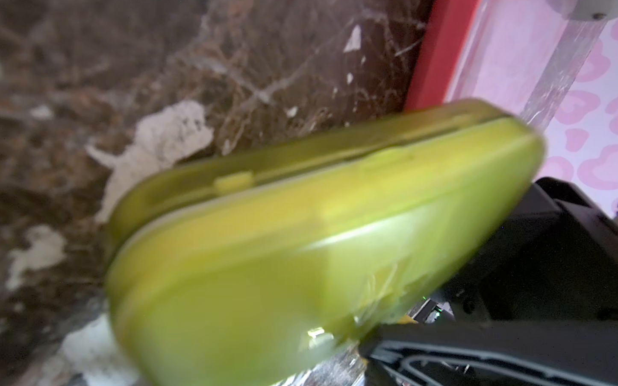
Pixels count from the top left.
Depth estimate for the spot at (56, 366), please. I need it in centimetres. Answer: Close to 5.5 centimetres.
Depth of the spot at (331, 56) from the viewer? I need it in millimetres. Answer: It's 80 millimetres away.
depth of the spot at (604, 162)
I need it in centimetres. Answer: Its depth is about 55.0 centimetres.
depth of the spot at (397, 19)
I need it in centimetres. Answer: Roughly 9.5 centimetres from the viewpoint.
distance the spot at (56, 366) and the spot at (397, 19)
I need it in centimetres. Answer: Just about 12.5 centimetres.
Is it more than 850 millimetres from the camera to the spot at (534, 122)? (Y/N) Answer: N
